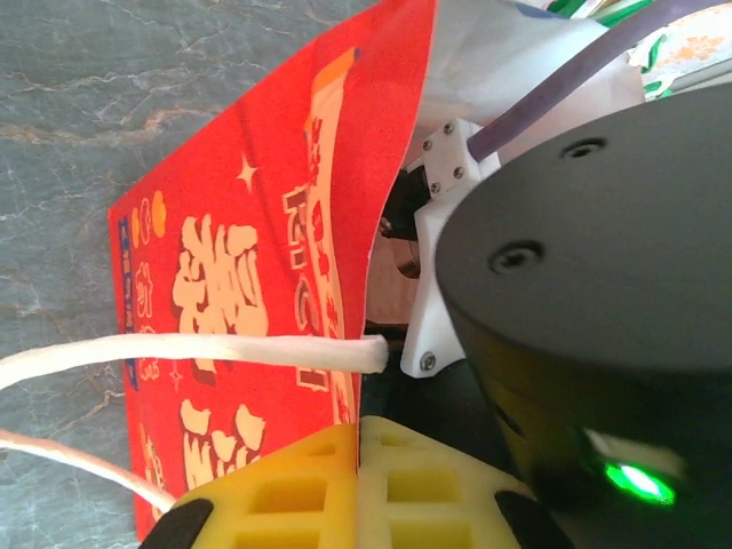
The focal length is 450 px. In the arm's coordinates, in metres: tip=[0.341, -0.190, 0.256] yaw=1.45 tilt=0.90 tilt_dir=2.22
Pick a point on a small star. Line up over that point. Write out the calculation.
Small star: at (176, 382)
Going straight down, the gripper lands at: (106, 373)
Gap right in the picture ≈ 0.004 m
Gap up in the picture ≈ 0.002 m
Picture right, in the arm's axes = (cos(yaw), sin(yaw)) = (cos(1.45), sin(1.45)) = (0.121, 0.993)
Picture up, in the arm's axes = (-sin(yaw), cos(yaw)) = (-0.993, 0.121)
Move = gap right × picture right + gap up × picture up = 0.004 × (0.121, 0.993) + 0.002 × (-0.993, 0.121) = (-0.002, 0.004) m
New position = tip + move = (0.341, -0.190) + (-0.002, 0.004) = (0.339, -0.186) m
Distance to move = √((-0.002)² + 0.004²) = 0.004 m
Lined up already (within 0.02 m)? 0.004 < 0.02, so yes
